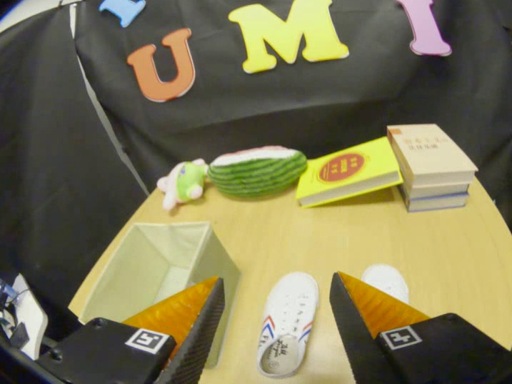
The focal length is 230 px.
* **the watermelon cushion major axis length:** 0.297 m
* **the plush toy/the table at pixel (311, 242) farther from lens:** the plush toy
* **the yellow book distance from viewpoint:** 0.572 m
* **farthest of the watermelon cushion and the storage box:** the watermelon cushion
